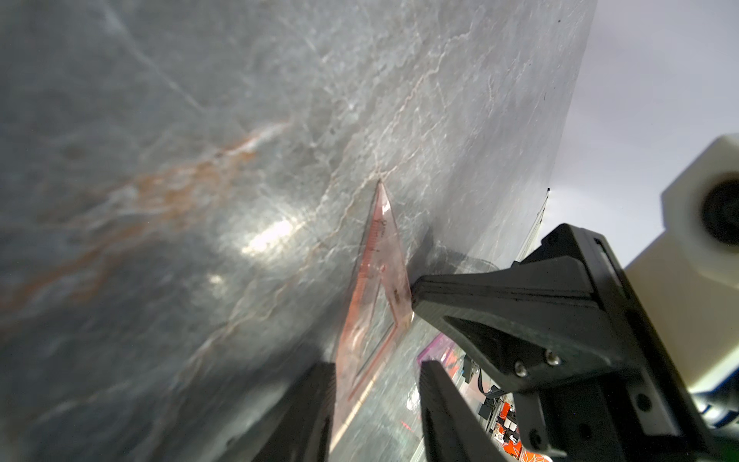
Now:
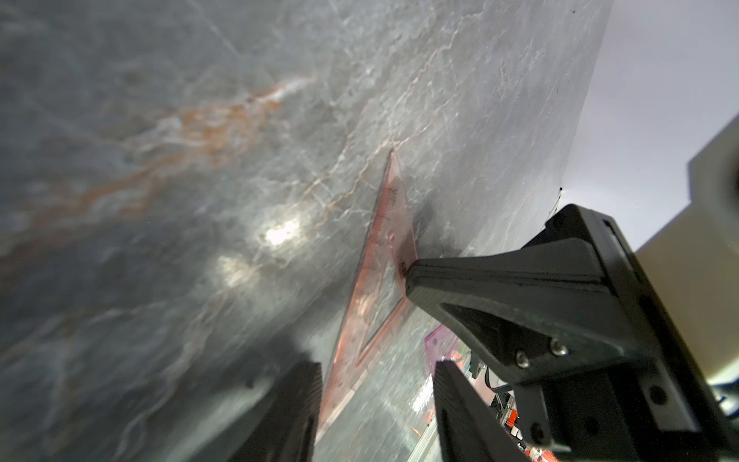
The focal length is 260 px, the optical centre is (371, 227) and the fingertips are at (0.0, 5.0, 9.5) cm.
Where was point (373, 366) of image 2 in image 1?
[365, 396]
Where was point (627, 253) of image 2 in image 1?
[616, 269]
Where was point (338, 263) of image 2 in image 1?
[325, 303]
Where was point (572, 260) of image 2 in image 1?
[564, 277]
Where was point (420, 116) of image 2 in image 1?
[408, 143]
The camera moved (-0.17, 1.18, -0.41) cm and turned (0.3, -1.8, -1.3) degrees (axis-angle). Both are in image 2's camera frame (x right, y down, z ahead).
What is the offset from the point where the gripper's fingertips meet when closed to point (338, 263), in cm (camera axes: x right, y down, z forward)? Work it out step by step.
Same point in image 1: (325, 303)
Lens distortion: small
Without the rotation = (325, 303) rotated by (-0.3, 1.8, 1.3) degrees = (332, 303)
Shift in y = 303 - 263 = 40 px
Pixels from centre = 303 - 227 = 76 px
Depth = (focal length * move down - pixels from centre * move ahead) / shift = (260 * 1.18 - 76 * (-0.41)) / 40 = (306.8 - (-31.16)) / 40 = 337.96 / 40 = 8.4 cm
Right of the camera = (x - centre x) * depth / focal length = (338 - 371) * 8.4 / 260 = -1.1 cm
Down from the camera = (y - centre y) * depth / focal length = (263 - 227) * 8.4 / 260 = 1.2 cm
From the fingertips = (right, down, depth) - fingertips = (-1.1, 1.2, 8.4) - (0.0, 5.0, 9.5) = (-1.1, -3.8, -1.1) cm
Between the fingers? no
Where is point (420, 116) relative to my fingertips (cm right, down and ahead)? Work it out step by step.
Same point in image 1: (408, 143)
Lens distortion: small
Without the rotation = (408, 143) rotated by (-0.3, 1.8, 1.3) degrees = (418, 145)
Shift in y = 145 - 116 = 29 px
Pixels from centre = 145 - 227 = -82 px
Depth = (focal length * move down - pixels from centre * move ahead) / shift = (260 * 1.18 - (-82) * (-0.41)) / 29 = (306.8 - 33.62) / 29 = 273.18 / 29 = 9.4 cm
Right of the camera ~ 1.8 cm
Down from the camera ~ -3.8 cm
From the fingertips = (right, down, depth) - fingertips = (1.8, -3.8, 9.4) - (0.0, 5.0, 9.5) = (1.8, -8.8, -0.1) cm
Between the fingers? no
